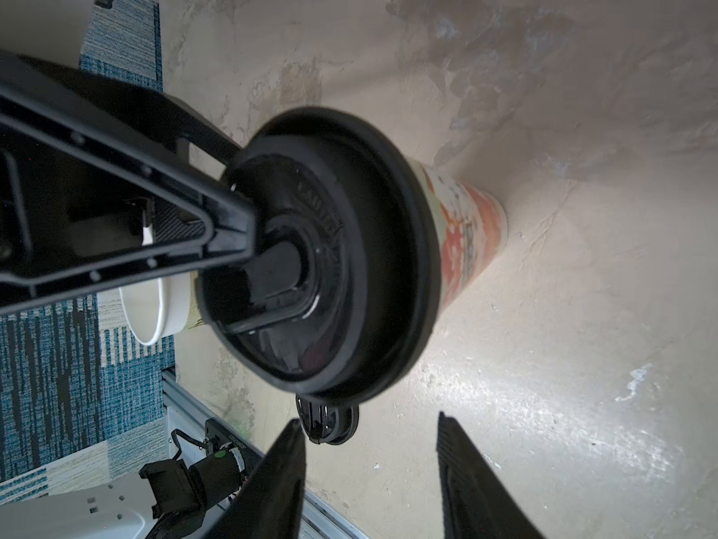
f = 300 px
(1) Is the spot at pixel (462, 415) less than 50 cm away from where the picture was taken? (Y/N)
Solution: Y
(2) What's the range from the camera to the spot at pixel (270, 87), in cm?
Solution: 37.9 cm
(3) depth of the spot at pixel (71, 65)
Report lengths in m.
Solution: 0.122 m
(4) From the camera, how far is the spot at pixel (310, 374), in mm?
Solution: 84 mm
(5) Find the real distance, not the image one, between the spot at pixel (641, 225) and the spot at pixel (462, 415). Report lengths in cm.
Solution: 17.9 cm
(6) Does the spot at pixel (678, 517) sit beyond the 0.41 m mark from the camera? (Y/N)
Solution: N
